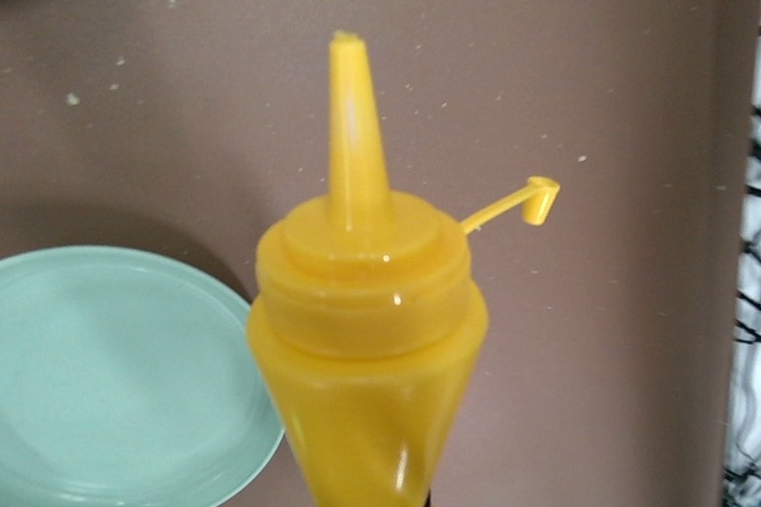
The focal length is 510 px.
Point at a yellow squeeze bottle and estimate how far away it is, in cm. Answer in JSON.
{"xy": [368, 321], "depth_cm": 9.3}
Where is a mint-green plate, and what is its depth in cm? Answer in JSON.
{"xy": [138, 418], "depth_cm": 32.4}
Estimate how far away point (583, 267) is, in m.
0.394
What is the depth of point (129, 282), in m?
0.282
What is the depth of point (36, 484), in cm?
31.3
